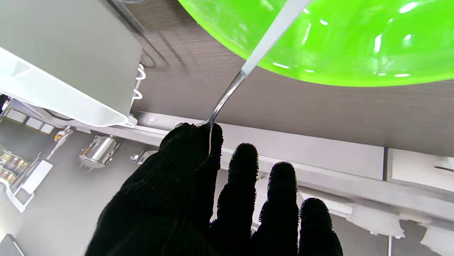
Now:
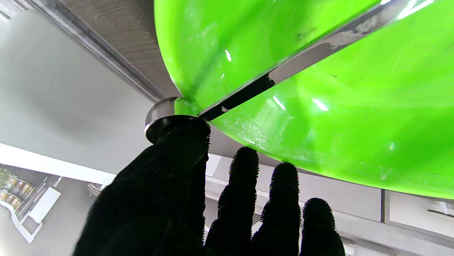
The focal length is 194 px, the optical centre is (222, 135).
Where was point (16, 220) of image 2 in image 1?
[10, 193]
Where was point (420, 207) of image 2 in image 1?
[426, 164]
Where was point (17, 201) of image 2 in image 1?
[12, 176]
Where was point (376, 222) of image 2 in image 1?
[377, 180]
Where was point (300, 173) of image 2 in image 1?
[297, 135]
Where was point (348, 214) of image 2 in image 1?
[347, 173]
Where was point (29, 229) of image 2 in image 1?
[21, 200]
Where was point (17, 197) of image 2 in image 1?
[13, 173]
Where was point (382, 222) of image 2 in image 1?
[384, 180]
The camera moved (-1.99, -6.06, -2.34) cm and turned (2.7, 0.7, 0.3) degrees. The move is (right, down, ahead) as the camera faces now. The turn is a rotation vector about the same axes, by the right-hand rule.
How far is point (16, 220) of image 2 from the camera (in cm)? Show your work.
Match in image 1: (10, 193)
Lens distortion: too large to triangulate
Depth ≈ 63.1 cm
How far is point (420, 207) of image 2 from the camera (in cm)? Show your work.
Match in image 1: (426, 164)
Lens distortion: too large to triangulate
Depth ≈ 30.1 cm
